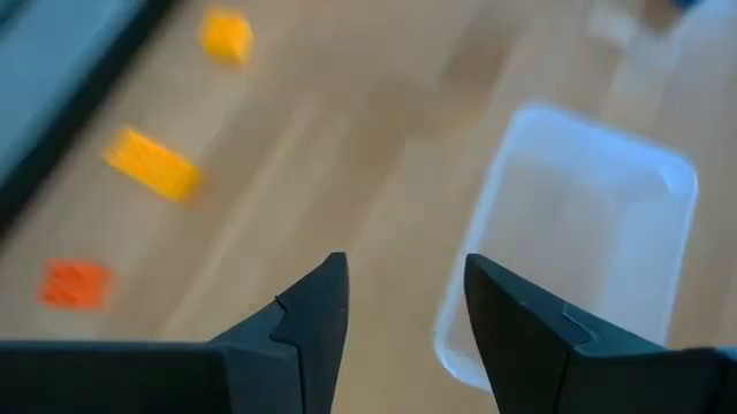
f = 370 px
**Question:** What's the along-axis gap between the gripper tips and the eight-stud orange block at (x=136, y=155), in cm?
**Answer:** 18.4 cm

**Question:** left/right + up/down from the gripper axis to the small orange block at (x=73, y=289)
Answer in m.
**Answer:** 0.222 m to the left, 0.086 m down

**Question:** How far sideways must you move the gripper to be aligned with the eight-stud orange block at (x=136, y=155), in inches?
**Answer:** 7.5 in to the left

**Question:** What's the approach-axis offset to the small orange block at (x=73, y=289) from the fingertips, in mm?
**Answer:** 129 mm

